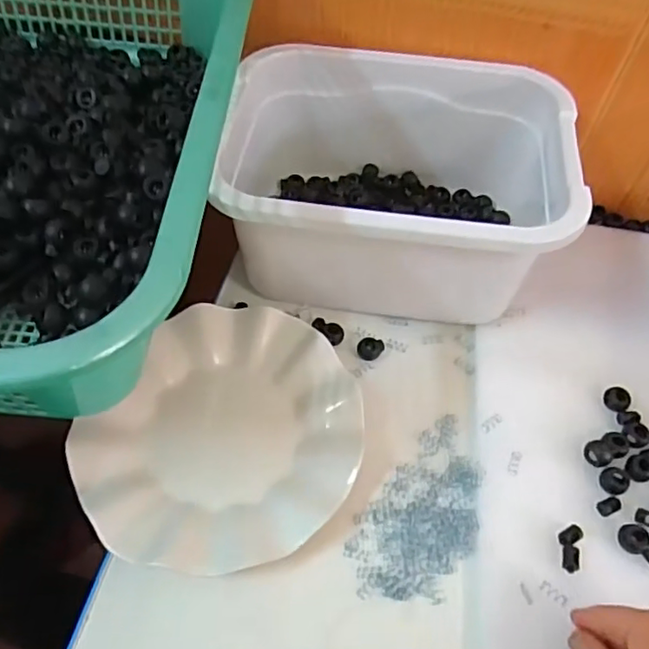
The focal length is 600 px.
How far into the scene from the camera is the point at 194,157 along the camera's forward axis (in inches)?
10.92

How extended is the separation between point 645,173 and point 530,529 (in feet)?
1.112

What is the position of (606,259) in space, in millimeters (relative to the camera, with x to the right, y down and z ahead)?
(244, -56, 515)

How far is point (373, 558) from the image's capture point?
36.4 cm

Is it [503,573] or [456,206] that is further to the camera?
[456,206]

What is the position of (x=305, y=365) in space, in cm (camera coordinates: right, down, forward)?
(-1.3, 2.9, 42.5)

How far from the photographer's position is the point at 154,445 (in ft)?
1.285

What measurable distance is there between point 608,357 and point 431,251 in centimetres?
17.5

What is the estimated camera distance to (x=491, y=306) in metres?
0.454

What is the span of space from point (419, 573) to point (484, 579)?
0.038 metres

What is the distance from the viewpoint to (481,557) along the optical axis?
0.363 m

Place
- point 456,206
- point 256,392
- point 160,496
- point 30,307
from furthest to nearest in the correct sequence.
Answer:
1. point 456,206
2. point 256,392
3. point 160,496
4. point 30,307

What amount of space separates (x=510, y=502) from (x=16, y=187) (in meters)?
0.350

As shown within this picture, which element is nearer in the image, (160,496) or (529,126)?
(160,496)

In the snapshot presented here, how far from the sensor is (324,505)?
0.366 m

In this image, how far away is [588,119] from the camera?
491 millimetres

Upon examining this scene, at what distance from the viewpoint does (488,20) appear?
1.487ft

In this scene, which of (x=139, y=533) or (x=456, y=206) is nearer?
(x=139, y=533)

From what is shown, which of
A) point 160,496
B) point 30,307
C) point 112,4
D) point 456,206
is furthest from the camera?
point 456,206

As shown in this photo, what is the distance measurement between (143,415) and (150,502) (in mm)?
62

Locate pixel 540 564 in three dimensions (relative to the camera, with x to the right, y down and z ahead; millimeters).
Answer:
(130, 144, 359)

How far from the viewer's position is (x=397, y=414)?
42.5 cm

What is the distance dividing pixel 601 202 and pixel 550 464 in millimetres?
282
